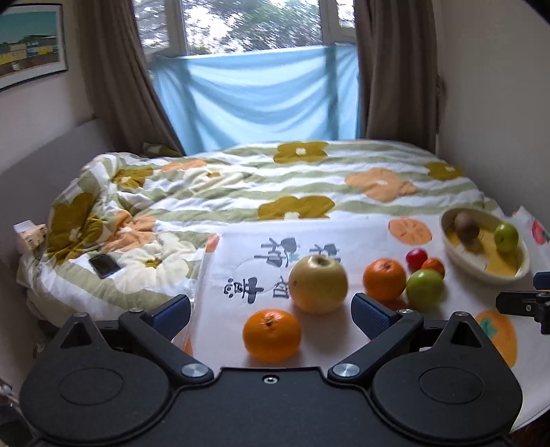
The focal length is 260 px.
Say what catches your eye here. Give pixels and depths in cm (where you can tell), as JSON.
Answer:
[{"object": "brown kiwi-like fruit", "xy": [465, 225], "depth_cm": 35.4}, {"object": "green fruit", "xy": [506, 238]}, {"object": "printed cloth", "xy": [361, 237], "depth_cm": 41.7}]

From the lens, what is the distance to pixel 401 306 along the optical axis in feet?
0.964

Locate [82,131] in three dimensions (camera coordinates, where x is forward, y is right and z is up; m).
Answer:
(1.091, -1.097, 0.621)

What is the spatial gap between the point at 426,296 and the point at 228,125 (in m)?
1.607

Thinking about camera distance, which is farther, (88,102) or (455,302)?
(88,102)

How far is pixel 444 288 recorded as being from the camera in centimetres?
30.4

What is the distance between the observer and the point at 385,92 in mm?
1231

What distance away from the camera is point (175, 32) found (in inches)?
45.56

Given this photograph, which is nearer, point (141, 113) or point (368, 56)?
point (368, 56)

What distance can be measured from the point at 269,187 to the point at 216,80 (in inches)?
37.65

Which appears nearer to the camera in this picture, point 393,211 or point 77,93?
point 393,211

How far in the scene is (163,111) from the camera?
1427 millimetres

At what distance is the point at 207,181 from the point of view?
1072 mm

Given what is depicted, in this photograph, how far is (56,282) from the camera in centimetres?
61.8

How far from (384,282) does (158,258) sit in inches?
26.06

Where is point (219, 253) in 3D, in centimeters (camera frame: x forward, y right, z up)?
(41.6, -8.4, -2.4)

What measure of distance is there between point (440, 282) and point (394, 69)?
56.62 inches

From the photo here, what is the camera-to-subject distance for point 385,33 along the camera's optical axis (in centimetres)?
98.4
